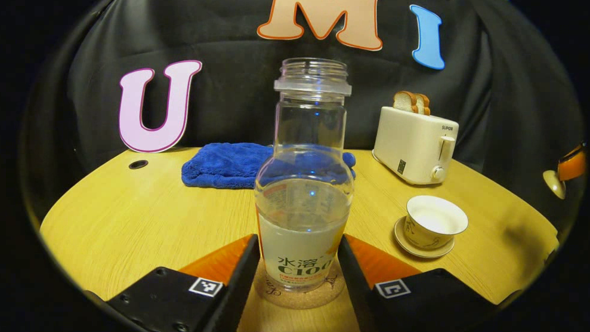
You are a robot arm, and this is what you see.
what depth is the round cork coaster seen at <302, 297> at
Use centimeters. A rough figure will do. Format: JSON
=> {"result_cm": 12}
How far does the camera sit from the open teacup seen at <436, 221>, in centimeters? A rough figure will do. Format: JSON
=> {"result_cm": 19}
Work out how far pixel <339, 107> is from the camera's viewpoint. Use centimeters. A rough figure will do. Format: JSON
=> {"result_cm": 8}
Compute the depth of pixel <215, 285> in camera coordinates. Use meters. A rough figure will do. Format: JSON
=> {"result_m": 0.07}
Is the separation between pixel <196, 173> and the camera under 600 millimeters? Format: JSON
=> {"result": true}
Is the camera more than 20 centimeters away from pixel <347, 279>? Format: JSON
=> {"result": false}
